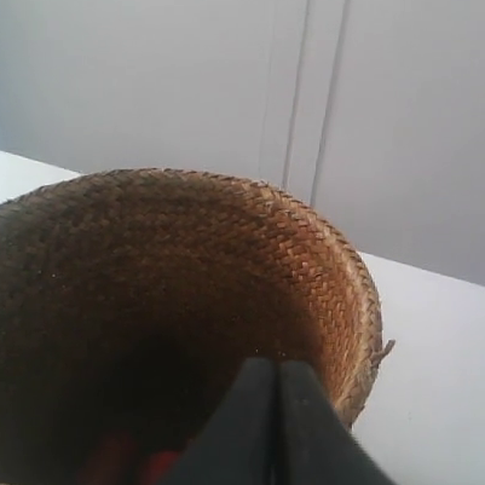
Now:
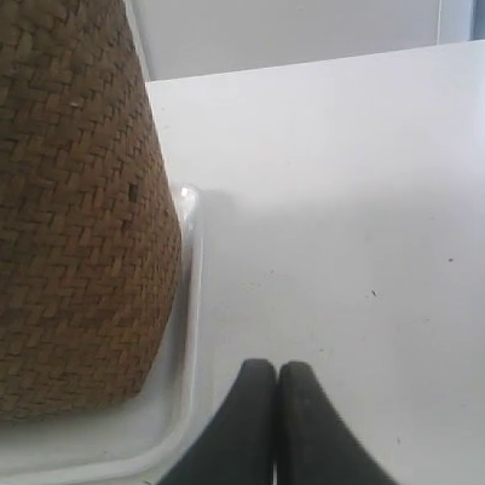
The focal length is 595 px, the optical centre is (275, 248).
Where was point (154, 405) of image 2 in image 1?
out of view
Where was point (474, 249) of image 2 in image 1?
out of view
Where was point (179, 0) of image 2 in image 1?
[370, 117]
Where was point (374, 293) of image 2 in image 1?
out of view
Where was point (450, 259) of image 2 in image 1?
out of view
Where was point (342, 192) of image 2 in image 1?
out of view
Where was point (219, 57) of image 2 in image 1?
[386, 173]
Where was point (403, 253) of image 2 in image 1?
out of view
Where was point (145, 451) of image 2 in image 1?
out of view
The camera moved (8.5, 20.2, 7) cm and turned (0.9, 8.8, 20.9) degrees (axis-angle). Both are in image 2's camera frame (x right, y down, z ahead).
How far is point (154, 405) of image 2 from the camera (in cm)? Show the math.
In image 1: out of view, so can't triangulate
Depth by eye: about 31.8 cm
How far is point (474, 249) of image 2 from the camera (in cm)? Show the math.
In image 1: out of view, so can't triangulate
Depth by eye: about 38.5 cm
